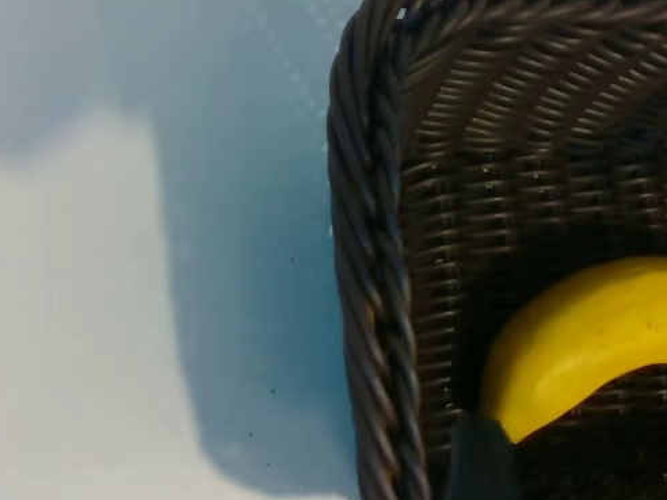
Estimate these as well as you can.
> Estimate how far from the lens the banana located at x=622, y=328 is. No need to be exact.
16 centimetres
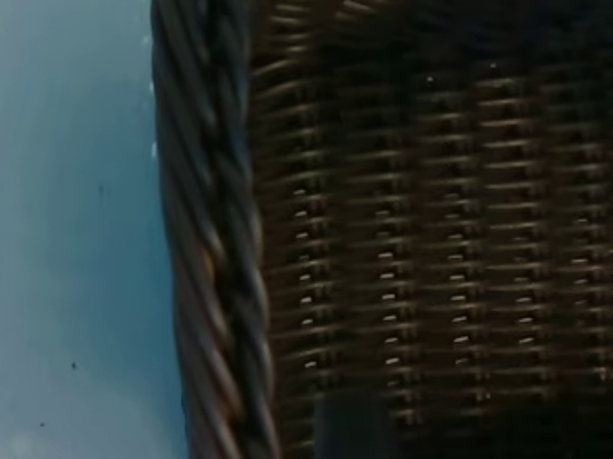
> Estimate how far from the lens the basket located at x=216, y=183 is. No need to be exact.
12 centimetres
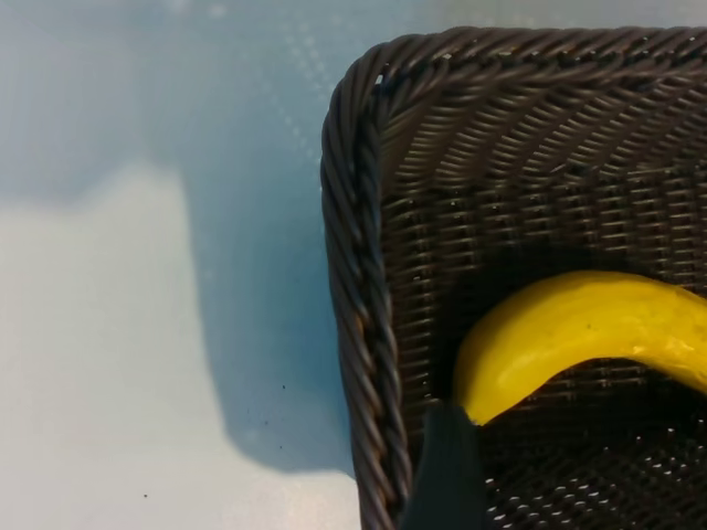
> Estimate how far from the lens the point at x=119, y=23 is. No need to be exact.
15 centimetres
